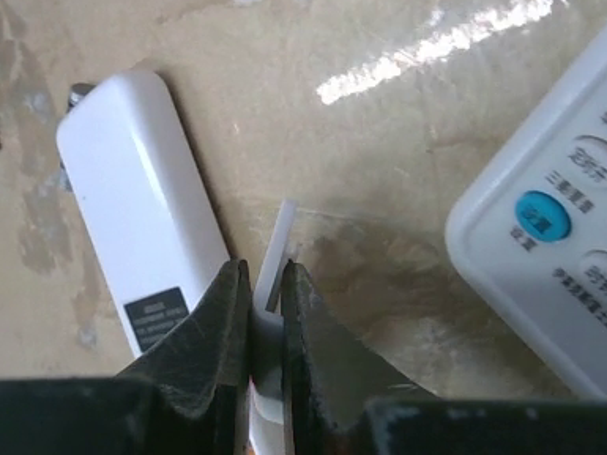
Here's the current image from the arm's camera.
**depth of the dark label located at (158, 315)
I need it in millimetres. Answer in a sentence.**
I'd estimate 187 millimetres.

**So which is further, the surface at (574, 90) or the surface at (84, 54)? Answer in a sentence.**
The farther one is the surface at (84, 54).

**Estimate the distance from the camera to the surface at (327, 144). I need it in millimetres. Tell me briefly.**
About 149 millimetres from the camera.

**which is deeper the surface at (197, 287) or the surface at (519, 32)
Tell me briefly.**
Probably the surface at (197, 287).

